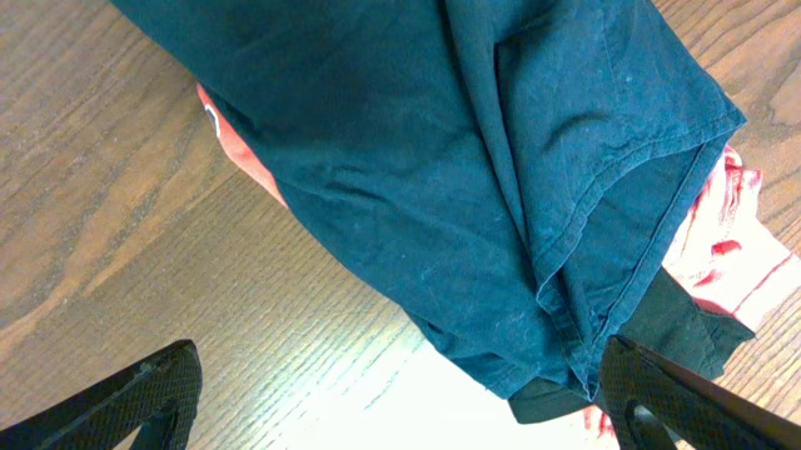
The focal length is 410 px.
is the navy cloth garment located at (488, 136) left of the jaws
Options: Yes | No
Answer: No
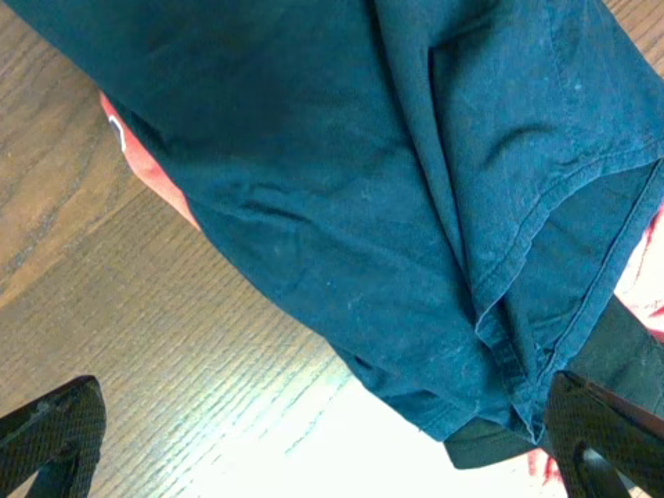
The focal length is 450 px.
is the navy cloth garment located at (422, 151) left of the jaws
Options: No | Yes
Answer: No
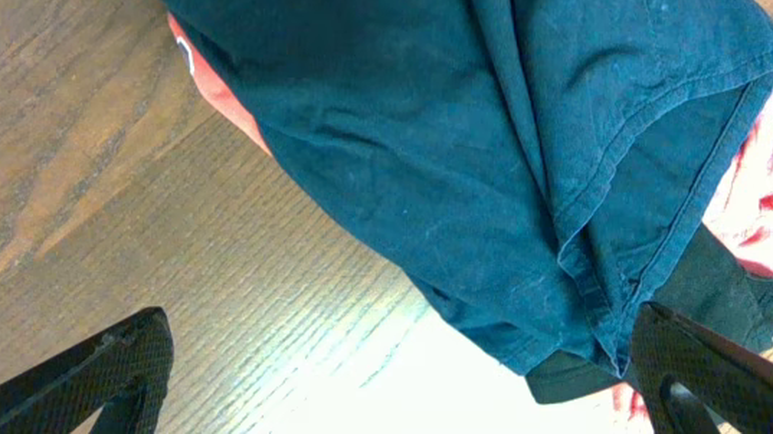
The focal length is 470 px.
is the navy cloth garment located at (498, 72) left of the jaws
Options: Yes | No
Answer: No
